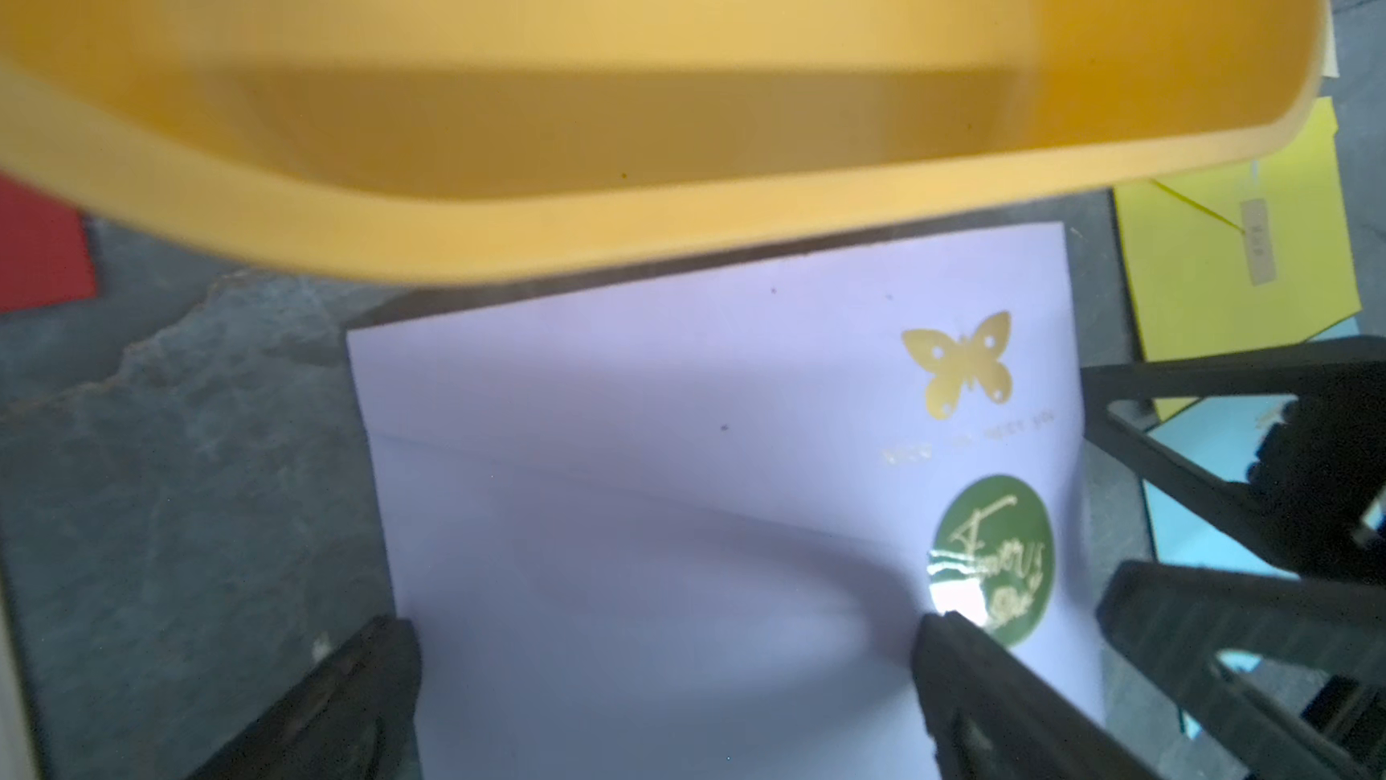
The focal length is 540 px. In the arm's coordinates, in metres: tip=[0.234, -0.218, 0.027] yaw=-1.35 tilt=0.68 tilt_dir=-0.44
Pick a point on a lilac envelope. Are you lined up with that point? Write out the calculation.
Lilac envelope: pixel (671, 472)
Going straight down, the gripper lands at: (624, 596)
Gap right in the picture ≈ 0.009 m
Gap up in the picture ≈ 0.024 m
Picture right, in the arm's axes = (cos(yaw), sin(yaw)) = (cos(-1.35), sin(-1.35)) = (0.219, -0.976)
Picture up, in the arm's axes = (-sin(yaw), cos(yaw)) = (0.976, 0.219)
Move = gap right * picture right + gap up * picture up = 0.009 * (0.219, -0.976) + 0.024 * (0.976, 0.219) = (0.025, -0.004) m
Goal = tip + move = (0.234, -0.218) + (0.025, -0.004) = (0.259, -0.222) m
Distance to move = sqrt(0.025^2 + (-0.004)^2) = 0.025 m
Lined up (within 0.02 m)? 0.025 >= 0.02, so no
